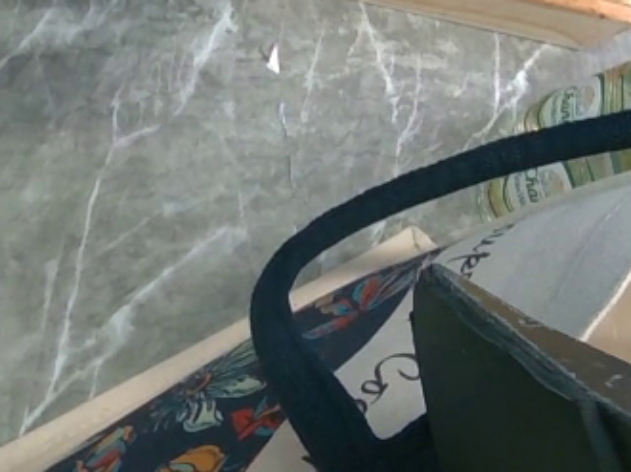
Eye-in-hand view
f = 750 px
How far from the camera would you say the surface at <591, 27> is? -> Approx. 61 cm
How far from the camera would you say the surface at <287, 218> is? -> Approx. 45 cm
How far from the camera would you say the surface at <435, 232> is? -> Approx. 51 cm
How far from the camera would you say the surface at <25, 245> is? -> Approx. 35 cm
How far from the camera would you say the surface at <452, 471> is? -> Approx. 13 cm
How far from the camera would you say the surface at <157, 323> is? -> Approx. 39 cm
